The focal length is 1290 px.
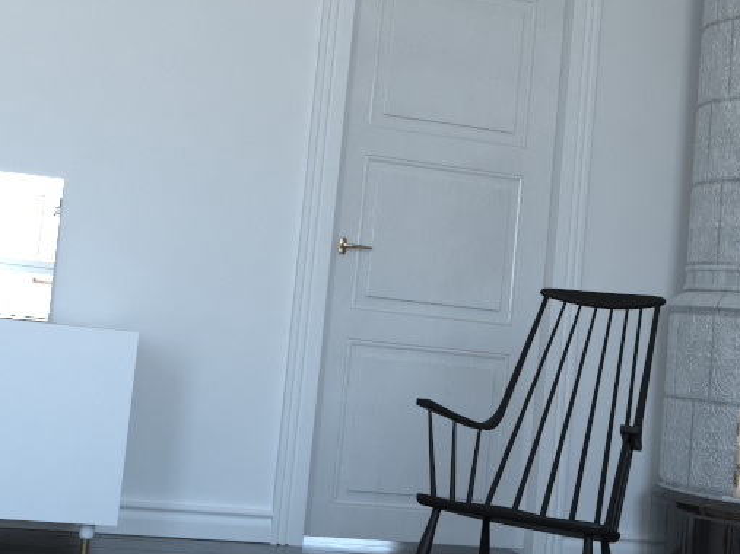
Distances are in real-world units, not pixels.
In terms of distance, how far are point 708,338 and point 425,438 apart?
1.12 metres

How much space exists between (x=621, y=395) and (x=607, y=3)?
1.60 m

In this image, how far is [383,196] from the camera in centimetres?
503

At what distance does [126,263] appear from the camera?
466 centimetres

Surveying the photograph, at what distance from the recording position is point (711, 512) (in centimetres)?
478

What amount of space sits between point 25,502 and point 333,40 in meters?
2.06

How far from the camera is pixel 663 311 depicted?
17.6ft

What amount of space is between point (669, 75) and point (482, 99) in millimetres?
826

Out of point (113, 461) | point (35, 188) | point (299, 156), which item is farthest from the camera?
point (299, 156)

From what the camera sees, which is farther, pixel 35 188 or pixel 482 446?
pixel 482 446

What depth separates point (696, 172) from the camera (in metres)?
5.10

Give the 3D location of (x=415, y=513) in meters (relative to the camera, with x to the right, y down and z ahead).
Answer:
(0.17, 0.91, 5.06)

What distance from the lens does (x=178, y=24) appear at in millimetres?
4724

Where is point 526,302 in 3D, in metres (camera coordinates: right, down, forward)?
(0.62, 0.10, 5.22)

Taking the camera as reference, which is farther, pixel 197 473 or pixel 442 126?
pixel 442 126

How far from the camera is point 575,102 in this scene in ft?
17.1

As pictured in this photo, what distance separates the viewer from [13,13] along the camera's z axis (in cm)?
453

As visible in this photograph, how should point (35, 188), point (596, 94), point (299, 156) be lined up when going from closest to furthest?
point (35, 188) → point (299, 156) → point (596, 94)

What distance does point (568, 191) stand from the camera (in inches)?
205

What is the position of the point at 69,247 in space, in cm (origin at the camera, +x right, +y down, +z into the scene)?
(-109, -11, 459)

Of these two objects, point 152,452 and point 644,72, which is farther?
point 644,72

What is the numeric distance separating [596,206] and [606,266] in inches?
9.6

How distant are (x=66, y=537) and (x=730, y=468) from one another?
7.75 feet
